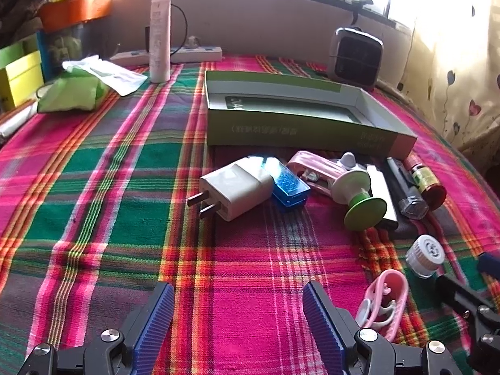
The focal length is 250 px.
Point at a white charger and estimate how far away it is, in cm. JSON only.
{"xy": [237, 187], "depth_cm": 15.4}
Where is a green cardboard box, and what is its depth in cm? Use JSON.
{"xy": [307, 103], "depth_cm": 31.8}
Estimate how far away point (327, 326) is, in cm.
8.0
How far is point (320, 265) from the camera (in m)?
0.14
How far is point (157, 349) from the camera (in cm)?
8.3
